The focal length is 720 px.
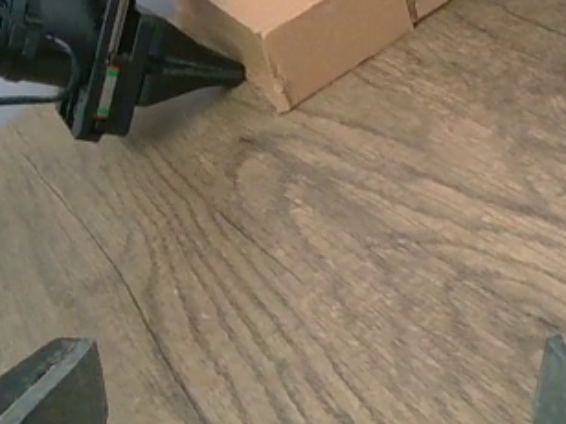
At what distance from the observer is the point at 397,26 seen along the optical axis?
418mm

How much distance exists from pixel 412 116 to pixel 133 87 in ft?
0.51

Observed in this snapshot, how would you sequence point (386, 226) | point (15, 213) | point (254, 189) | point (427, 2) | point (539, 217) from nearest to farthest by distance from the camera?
point (539, 217) → point (386, 226) → point (254, 189) → point (427, 2) → point (15, 213)

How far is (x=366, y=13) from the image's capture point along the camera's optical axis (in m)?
0.40

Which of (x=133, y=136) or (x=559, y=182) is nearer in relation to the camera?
(x=559, y=182)

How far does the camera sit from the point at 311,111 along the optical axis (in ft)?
1.33

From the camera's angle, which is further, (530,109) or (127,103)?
(127,103)

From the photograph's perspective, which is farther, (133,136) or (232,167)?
(133,136)

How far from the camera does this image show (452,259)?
0.29 meters

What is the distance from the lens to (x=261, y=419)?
0.916 ft

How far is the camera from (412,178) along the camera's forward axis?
13.24 inches

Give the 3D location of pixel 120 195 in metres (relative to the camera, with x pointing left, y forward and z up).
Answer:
(0.093, 0.418, 0.010)

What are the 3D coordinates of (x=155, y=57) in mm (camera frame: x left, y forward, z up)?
(72, 400, 87)

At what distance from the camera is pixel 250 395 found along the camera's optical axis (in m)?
0.29

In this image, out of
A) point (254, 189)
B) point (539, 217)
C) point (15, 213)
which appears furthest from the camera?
point (15, 213)

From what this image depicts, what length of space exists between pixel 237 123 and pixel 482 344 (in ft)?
0.70

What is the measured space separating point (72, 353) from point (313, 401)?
193 millimetres

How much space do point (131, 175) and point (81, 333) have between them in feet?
0.37

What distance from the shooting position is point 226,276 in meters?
0.34

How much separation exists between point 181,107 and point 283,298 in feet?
0.63

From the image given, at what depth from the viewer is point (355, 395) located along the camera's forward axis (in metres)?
0.27

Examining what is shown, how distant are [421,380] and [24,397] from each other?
203 mm

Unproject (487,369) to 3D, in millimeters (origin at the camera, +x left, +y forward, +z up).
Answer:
(-72, 256, -55)
